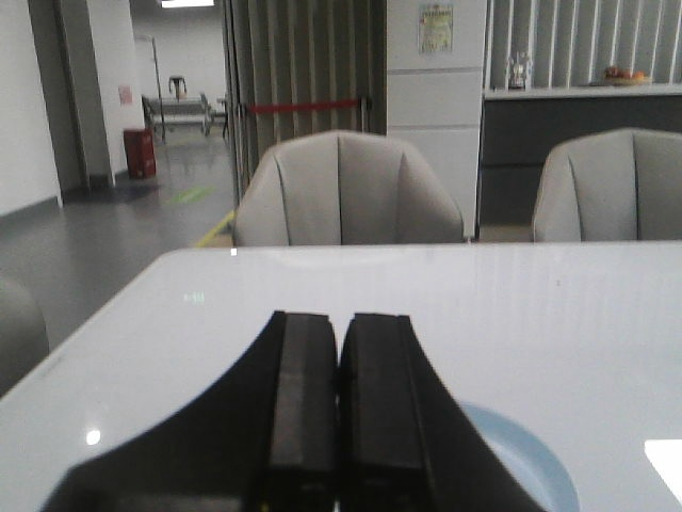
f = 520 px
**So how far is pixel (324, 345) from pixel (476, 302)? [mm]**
600

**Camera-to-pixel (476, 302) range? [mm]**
671

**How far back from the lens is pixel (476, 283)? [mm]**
734

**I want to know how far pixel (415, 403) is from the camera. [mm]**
84

